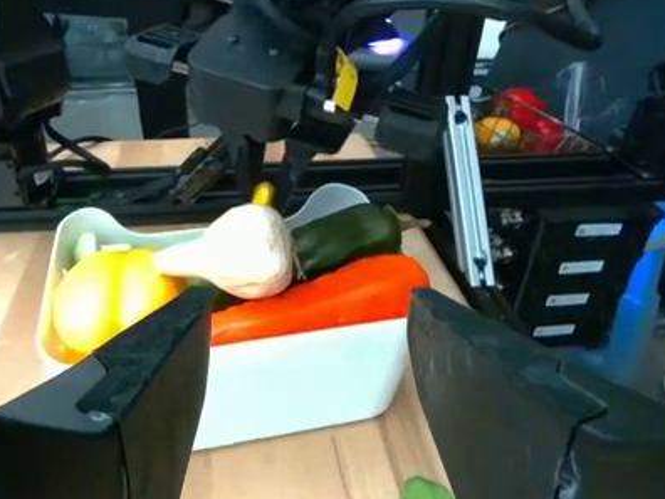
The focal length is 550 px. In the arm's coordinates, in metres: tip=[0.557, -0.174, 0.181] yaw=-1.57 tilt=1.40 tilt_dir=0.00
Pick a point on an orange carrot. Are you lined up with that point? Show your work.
Orange carrot: at (358, 294)
Where the gripper would land if it went straight down: below the picture
Error right in the picture ≈ 0.036 m
Error up in the picture ≈ 0.122 m
Picture right, in the arm's axes = (cos(yaw), sin(yaw)) = (cos(-1.57), sin(-1.57)) = (0.001, -1.000)
Picture up, in the arm's axes = (-sin(yaw), cos(yaw)) = (1.000, 0.001)
Move = error right × picture right + error up × picture up = 0.036 × (0.001, -1.000) + 0.122 × (1.000, 0.001) = (0.122, -0.036) m
Goal = tip + move = (0.557, -0.174) + (0.122, -0.036) = (0.679, -0.210) m
Length of the move = √(0.122² + (-0.036)²) = 0.127 m
Lined up (within 0.02 m)? 0.127 ≥ 0.02, so no
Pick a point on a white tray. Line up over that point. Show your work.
White tray: at (296, 383)
Where the gripper would land if it went straight down: below the picture
Error right in the picture ≈ 0.006 m
Error up in the picture ≈ 0.101 m
Picture right, in the arm's axes = (cos(yaw), sin(yaw)) = (cos(-1.57), sin(-1.57)) = (0.001, -1.000)
Picture up, in the arm's axes = (-sin(yaw), cos(yaw)) = (1.000, 0.001)
Move = error right × picture right + error up × picture up = 0.006 × (0.001, -1.000) + 0.101 × (1.000, 0.001) = (0.101, -0.006) m
Goal = tip + move = (0.557, -0.174) + (0.101, -0.006) = (0.658, -0.180) m
Length of the move = √(0.101² + (-0.006)²) = 0.101 m
Already lined up (within 0.02 m)? 0.101 ≥ 0.02, so no
